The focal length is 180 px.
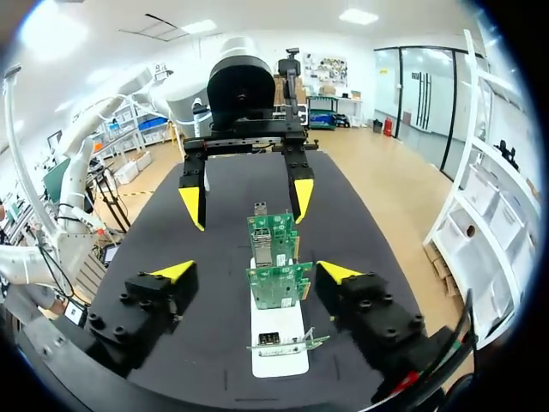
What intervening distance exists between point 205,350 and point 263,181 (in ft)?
1.587

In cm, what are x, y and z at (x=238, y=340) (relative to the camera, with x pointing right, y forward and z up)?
(-3.9, 21.3, -21.2)

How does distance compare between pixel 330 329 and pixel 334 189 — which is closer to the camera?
pixel 330 329

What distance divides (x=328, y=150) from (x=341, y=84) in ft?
7.591

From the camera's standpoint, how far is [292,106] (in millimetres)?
2160

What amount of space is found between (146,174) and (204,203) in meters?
3.235

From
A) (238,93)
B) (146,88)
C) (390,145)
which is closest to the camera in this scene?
(238,93)

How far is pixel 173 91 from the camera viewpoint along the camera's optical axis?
0.861 ft

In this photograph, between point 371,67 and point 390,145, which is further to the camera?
point 371,67

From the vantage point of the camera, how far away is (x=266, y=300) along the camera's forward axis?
0.714 ft

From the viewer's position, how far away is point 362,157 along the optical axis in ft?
7.725

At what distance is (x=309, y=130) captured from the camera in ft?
11.400

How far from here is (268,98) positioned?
160mm

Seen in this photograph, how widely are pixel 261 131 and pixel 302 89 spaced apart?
3.615m

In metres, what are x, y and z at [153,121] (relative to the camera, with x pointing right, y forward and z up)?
(-2.873, 3.768, 2.063)

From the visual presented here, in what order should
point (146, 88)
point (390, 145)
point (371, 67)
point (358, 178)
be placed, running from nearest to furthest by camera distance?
point (146, 88) → point (358, 178) → point (390, 145) → point (371, 67)

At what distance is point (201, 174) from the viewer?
17.0cm

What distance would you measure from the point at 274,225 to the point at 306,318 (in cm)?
16.1

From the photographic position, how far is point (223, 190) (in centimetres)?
55.1

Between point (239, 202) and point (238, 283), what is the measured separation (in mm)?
247

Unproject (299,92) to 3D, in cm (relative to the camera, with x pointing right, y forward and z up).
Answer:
(70.7, 304.2, 211.3)

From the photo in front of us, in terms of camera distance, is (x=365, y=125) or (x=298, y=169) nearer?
(x=298, y=169)

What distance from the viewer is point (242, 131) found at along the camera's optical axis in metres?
0.182
